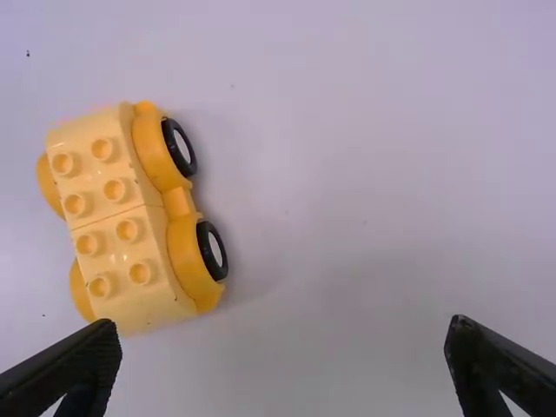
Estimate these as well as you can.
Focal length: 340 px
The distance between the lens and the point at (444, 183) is 15.5 cm.
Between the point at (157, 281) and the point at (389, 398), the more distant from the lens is the point at (389, 398).
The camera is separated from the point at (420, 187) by 15.6 cm.
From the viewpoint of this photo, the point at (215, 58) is 16.5 cm away.
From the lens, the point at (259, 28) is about 16.4 cm away.
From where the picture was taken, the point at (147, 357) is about 16.3 cm away.
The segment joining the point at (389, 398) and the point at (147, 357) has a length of 11.5 cm.
